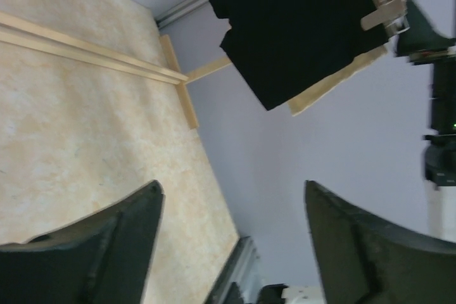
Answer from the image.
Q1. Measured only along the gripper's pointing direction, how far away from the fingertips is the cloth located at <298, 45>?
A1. Approximately 307 mm.

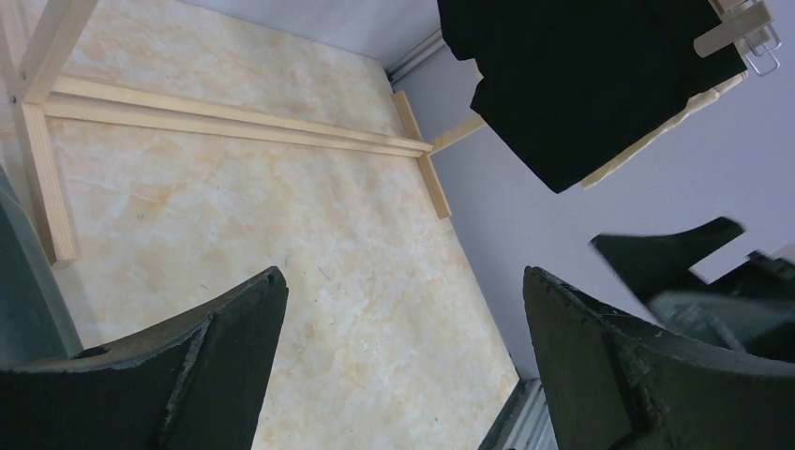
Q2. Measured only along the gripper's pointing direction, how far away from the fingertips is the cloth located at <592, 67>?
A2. Approximately 329 mm.

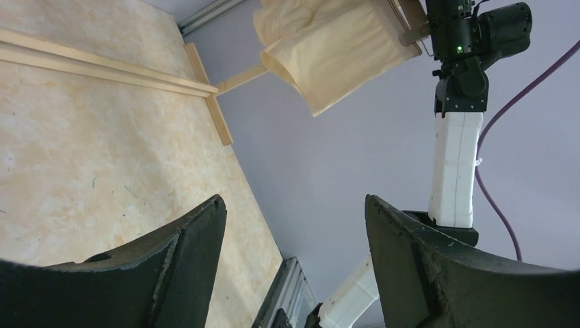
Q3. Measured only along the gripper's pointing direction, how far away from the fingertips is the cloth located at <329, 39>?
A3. Approximately 414 mm.

